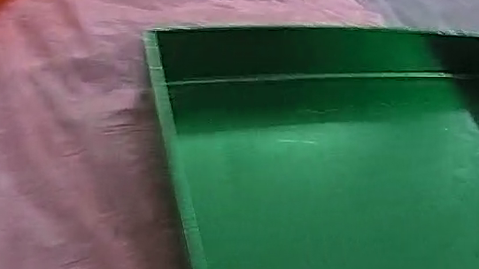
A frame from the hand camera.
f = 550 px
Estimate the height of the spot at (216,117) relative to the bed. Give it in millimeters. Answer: around 0 mm
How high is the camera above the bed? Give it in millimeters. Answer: around 175 mm
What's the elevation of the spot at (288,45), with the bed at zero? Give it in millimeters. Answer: around 17 mm
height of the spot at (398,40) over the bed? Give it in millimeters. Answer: around 19 mm
